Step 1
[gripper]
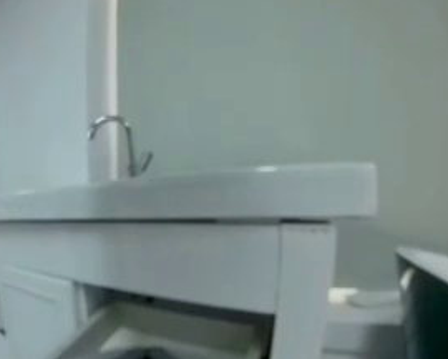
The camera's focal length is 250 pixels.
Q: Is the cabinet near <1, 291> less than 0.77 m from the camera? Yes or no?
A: yes
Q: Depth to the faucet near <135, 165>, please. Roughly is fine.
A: I'd say 0.75 m.
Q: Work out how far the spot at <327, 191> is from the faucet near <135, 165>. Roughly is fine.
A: The distance is about 0.64 m.
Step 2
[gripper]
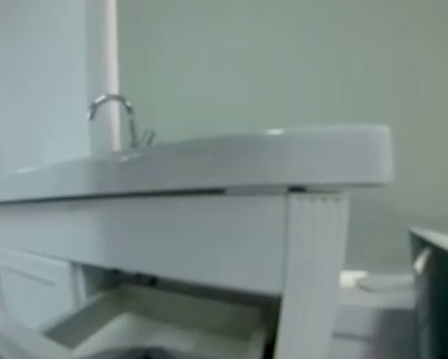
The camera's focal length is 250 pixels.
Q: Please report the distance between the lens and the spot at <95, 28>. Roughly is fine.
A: It's 0.91 m away.
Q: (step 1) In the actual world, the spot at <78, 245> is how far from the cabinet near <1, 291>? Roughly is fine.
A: approx 0.30 m
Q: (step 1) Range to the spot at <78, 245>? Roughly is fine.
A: Estimated at 0.30 m.
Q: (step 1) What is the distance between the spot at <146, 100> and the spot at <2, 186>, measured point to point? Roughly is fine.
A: They're about 0.96 m apart.
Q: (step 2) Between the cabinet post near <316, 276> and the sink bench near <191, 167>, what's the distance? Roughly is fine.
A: Close to 0.15 m.
